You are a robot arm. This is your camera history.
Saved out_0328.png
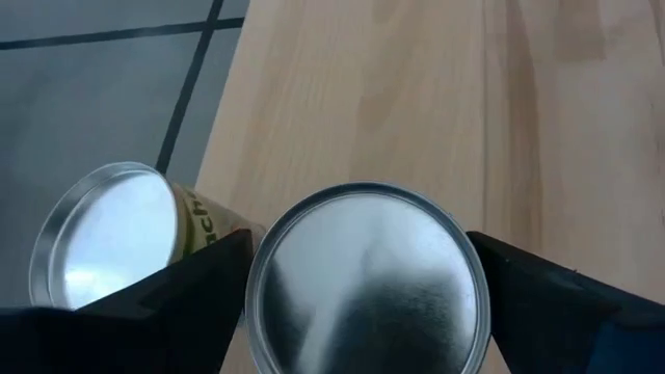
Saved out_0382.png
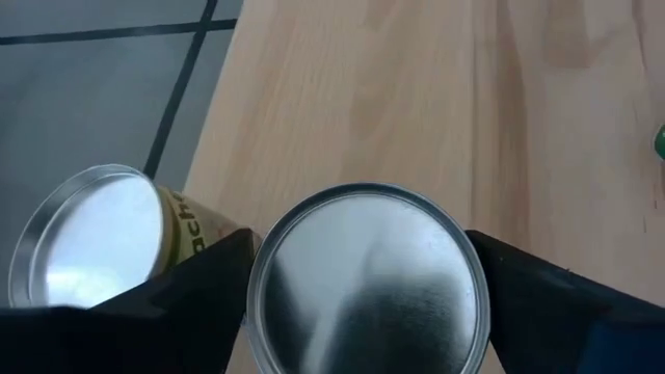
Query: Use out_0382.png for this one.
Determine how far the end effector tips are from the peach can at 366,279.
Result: 1.9 cm
